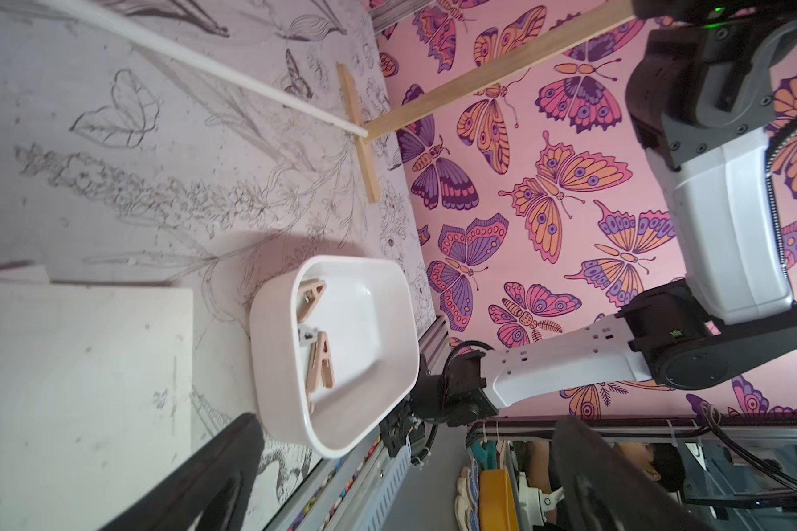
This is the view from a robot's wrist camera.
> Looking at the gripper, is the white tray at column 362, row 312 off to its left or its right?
Should be left.
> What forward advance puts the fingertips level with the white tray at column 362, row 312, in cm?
Roughly 29.5 cm.
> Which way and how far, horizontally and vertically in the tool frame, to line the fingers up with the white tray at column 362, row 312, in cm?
You'd move 6.9 cm left and 17.0 cm down.
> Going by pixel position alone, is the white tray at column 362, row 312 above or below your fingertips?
The white tray at column 362, row 312 appears above the fingertips in the picture.
